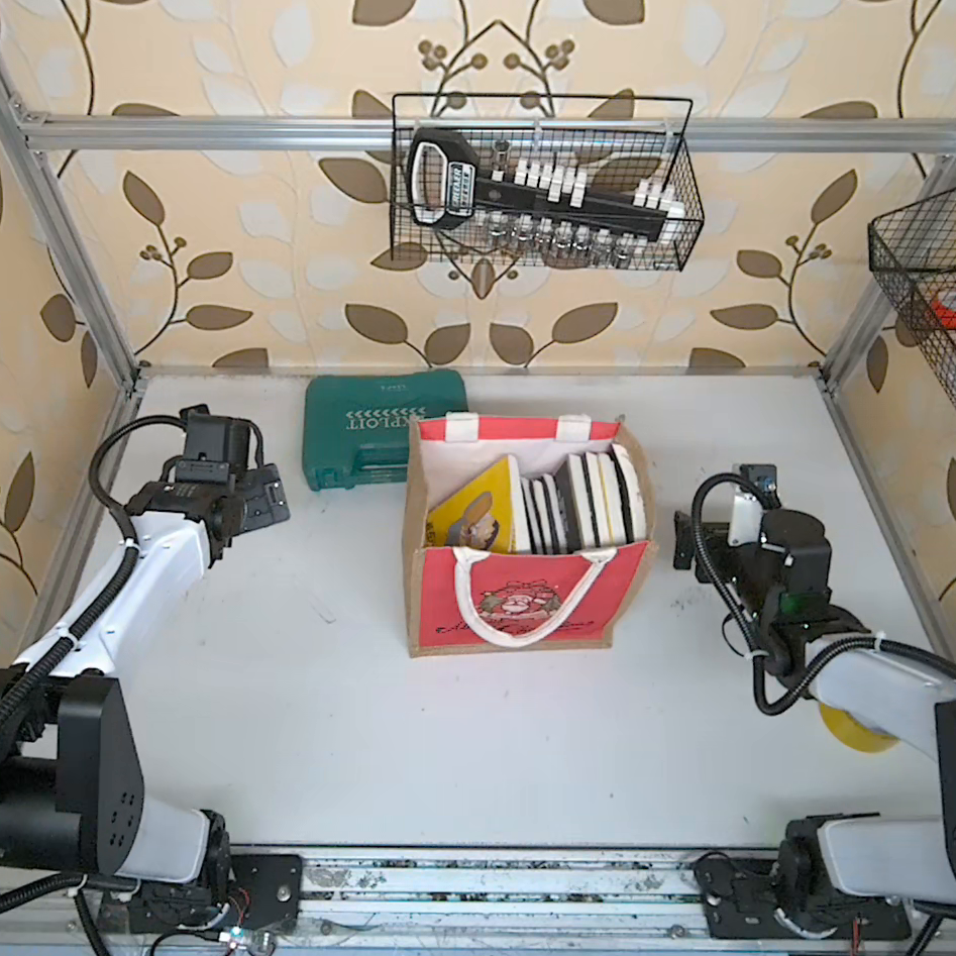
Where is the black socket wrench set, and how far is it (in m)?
(531, 210), 0.866 m
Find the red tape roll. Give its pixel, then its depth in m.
(953, 308), 0.818 m
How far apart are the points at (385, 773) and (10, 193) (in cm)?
96.8
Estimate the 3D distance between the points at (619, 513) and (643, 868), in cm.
37.1
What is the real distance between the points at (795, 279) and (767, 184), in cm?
18.9
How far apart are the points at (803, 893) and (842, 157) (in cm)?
85.7
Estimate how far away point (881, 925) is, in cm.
72.7
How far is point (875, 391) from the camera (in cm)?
115.9
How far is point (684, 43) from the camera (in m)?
0.86
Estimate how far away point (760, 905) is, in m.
0.74
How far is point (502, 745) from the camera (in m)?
0.86
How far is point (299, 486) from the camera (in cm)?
107.3
